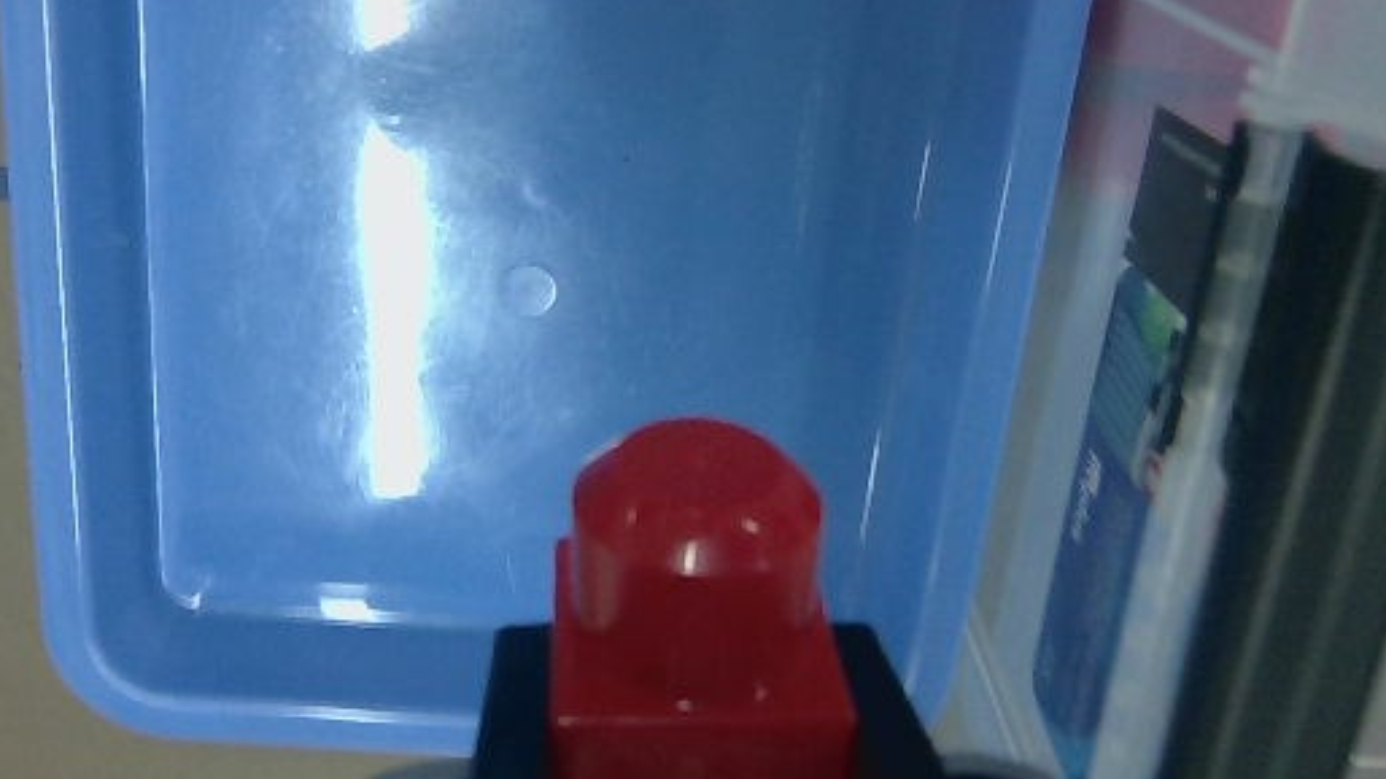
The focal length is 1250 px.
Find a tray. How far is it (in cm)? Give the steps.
Location: (529, 4)
Edges: (12, 177), (1052, 177)
Apparent span = 1052 - 12 = 1040 px
Actual span: about 25.9 cm
Depth = focal length * actual span / apparent span = 1250 * 25.9 / 1040 = 31.1 cm
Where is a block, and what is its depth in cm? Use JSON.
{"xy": [686, 667], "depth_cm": 12.7}
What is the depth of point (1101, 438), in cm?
28.0
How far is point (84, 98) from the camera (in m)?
0.32
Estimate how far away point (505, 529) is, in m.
0.38
